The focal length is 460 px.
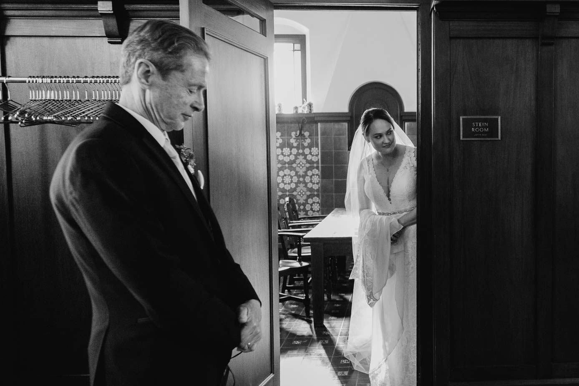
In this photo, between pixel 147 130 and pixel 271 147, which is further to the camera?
pixel 271 147

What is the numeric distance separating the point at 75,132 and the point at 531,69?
2785 millimetres

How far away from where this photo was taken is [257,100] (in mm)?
2570

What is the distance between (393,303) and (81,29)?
2.72 meters

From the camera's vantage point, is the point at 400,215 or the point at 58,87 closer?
the point at 58,87

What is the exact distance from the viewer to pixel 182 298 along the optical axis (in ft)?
3.85

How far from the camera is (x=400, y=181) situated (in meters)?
3.38

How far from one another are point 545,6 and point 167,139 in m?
2.43

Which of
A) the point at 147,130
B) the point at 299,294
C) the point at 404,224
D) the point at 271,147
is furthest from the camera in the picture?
the point at 299,294

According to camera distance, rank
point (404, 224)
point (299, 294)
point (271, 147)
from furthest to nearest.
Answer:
point (299, 294)
point (404, 224)
point (271, 147)

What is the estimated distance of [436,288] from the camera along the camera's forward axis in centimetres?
277

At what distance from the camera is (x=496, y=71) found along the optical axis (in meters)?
2.75

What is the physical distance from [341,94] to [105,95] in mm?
5652

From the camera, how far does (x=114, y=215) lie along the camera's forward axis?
1122 millimetres

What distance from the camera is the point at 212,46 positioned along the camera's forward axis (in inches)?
84.3

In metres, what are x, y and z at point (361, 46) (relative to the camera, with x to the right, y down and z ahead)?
(1.23, -2.50, 7.84)

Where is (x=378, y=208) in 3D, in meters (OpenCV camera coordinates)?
(0.69, 0.12, 3.51)

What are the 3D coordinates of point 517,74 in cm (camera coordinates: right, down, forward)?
(138, -72, 276)

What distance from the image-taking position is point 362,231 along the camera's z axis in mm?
3478

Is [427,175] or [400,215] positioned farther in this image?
[400,215]

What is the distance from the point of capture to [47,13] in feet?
9.02

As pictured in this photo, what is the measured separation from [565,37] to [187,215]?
8.74 feet

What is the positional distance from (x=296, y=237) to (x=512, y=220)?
3.15 metres
